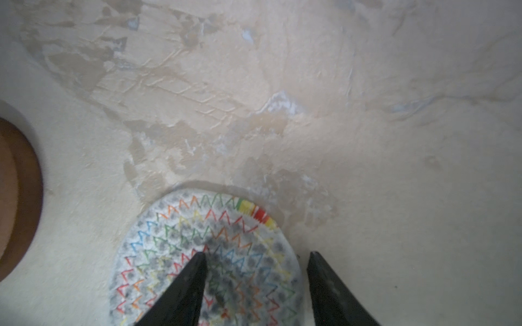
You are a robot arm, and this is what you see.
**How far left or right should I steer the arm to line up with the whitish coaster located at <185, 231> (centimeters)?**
3.8 cm to the left.

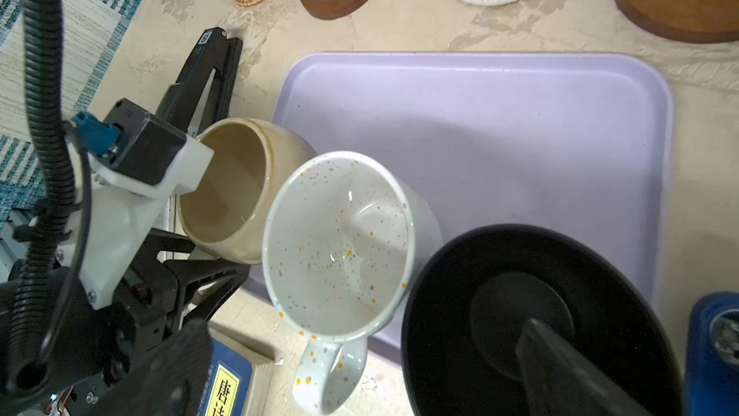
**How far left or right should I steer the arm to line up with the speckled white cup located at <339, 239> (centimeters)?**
1.8 cm to the left.

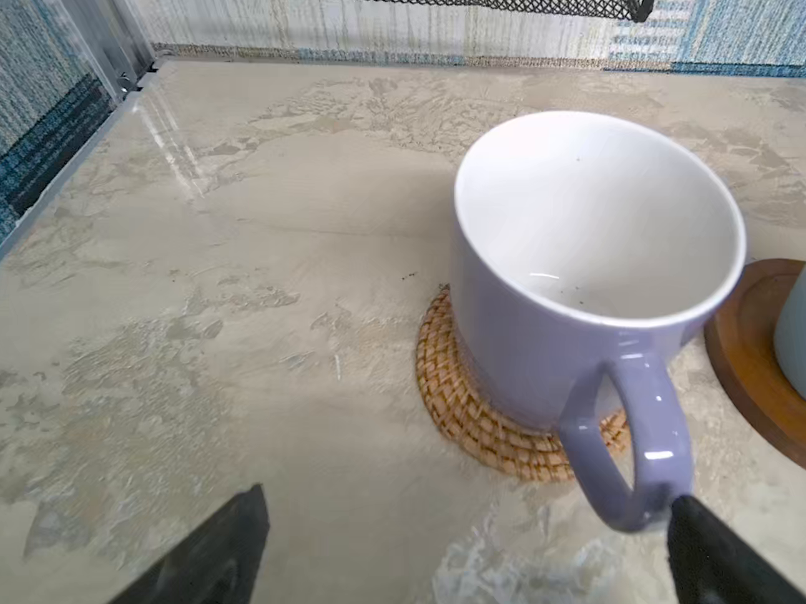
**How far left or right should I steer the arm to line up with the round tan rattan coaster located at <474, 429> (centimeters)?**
0.5 cm to the right.

